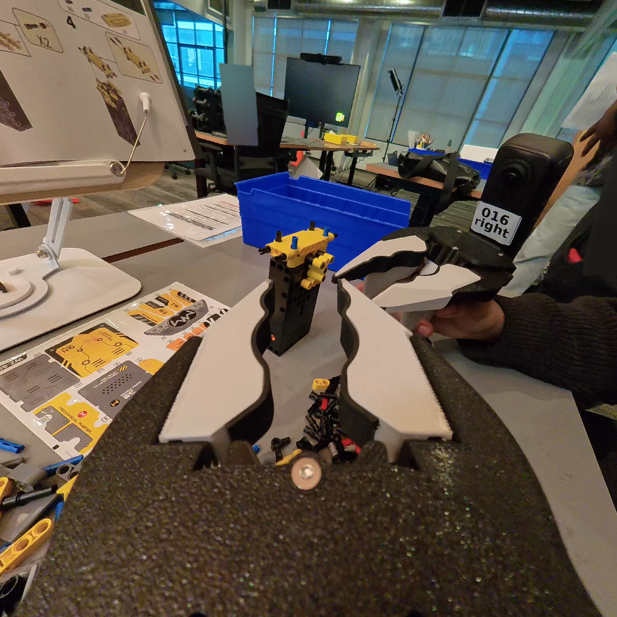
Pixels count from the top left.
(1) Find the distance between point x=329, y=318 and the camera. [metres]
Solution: 0.341 m
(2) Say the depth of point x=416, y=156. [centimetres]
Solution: 137.0 cm
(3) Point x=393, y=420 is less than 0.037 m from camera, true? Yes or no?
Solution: no
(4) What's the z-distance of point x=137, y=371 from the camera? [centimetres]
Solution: 23.0 cm
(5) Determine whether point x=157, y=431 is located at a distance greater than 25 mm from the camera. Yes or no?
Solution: yes
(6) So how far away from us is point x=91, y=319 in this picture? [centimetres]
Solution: 27.2 cm
